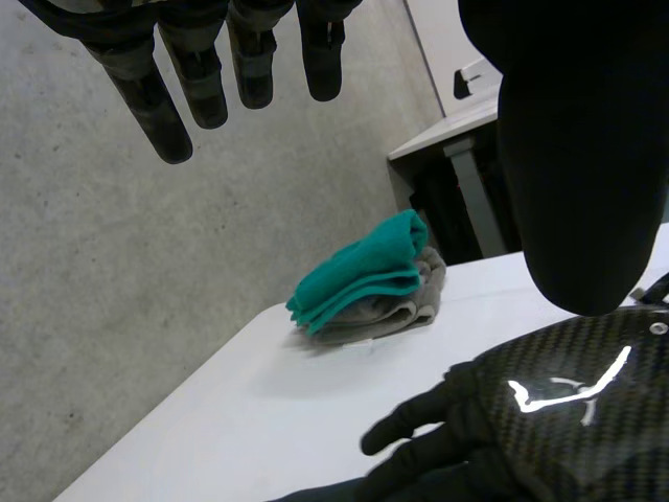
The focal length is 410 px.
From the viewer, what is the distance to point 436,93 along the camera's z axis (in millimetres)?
2464

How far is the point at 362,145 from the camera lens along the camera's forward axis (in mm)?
1554

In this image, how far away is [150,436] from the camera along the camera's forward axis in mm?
594

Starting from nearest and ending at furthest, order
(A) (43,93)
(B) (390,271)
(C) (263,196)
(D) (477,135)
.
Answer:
1. (B) (390,271)
2. (A) (43,93)
3. (C) (263,196)
4. (D) (477,135)

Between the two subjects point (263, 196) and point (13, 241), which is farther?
point (263, 196)

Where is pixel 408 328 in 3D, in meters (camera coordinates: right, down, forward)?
(0.100, 0.102, 0.564)

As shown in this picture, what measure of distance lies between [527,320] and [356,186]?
104.0cm

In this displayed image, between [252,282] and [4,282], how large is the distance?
46.5 centimetres

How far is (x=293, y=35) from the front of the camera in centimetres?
130.7

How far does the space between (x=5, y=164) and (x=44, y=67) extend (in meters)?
0.188

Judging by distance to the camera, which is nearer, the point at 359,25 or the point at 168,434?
the point at 168,434

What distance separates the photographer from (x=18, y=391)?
0.543 m

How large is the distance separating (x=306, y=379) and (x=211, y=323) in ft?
1.126

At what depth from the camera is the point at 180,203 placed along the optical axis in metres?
0.822

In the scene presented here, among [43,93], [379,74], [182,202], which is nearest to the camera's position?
[43,93]

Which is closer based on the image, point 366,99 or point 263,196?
point 263,196

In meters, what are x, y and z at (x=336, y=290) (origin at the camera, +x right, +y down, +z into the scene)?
(0.001, 0.049, 0.567)

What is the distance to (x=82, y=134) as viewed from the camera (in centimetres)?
68.7

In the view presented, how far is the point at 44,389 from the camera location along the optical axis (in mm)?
568

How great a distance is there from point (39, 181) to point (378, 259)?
52.7 cm

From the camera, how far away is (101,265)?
66.9 cm

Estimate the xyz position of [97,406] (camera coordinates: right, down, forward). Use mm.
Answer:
(-362, 231, 619)

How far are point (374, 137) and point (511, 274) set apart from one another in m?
1.191
